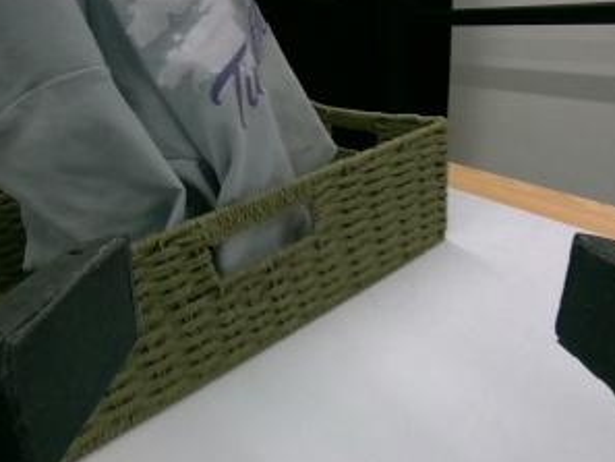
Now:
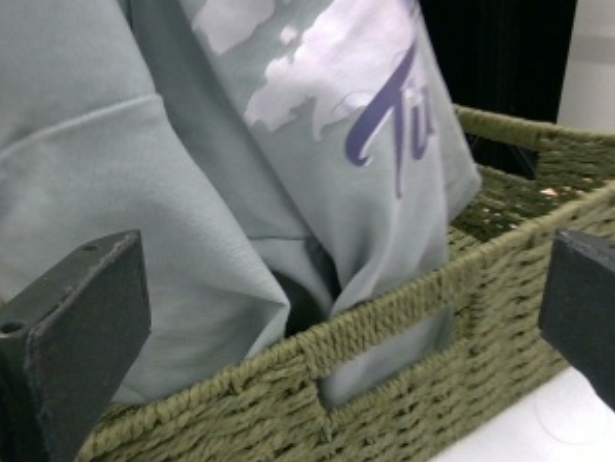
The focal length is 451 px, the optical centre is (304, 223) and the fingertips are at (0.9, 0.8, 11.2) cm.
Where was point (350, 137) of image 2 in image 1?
[212, 90]
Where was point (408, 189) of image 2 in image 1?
[251, 124]
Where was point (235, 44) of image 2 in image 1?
[149, 42]
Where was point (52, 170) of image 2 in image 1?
[49, 104]
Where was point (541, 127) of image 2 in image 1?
[374, 115]
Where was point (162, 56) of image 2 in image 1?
[111, 50]
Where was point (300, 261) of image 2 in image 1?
[196, 174]
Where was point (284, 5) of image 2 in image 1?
[174, 22]
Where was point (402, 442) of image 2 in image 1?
[276, 308]
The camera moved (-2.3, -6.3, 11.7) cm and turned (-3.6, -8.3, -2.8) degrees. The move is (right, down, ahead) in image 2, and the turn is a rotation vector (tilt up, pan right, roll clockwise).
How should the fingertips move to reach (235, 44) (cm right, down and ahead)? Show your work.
In image 1: (149, 42)
Lens distortion: small, but the point shifts too little to triangulate reliably
Estimated depth ≈ 13.7 cm
Right of the camera = (x - centre x) * depth / focal length = (235 - 304) * 13.7 / 451 = -2.1 cm
Down from the camera = (y - centre y) * depth / focal length = (44 - 223) * 13.7 / 451 = -5.4 cm
From the fingertips = (right, down, depth) - fingertips = (-2.1, -5.4, 13.7) - (0.9, 0.8, 11.2) = (-3.0, -6.2, 2.5) cm
Between the fingers? no
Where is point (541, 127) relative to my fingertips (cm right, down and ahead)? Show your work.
In image 1: (374, 115)
Lens distortion: small
Without the rotation = (374, 115) rotated by (3.6, 8.3, 2.8) degrees = (451, 86)
Shift in x = 451 - 541 = -90 px
Pixels from centre = 451 - 304 = 147 px
Depth = (focal length * move right - pixels from centre * move ahead) / shift = (451 * (-2.3) - 147 * 11.7) / (-90) = (-1037.3 - 1719.9) / (-90) = -2757.2 / (-90) = 30.6 cm
Right of the camera ≈ 16.2 cm
Down from the camera ≈ -6.6 cm
From the fingertips = (right, down, depth) - fingertips = (16.2, -6.6, 30.6) - (0.9, 0.8, 11.2) = (15.3, -7.4, 19.4) cm
Between the fingers? no
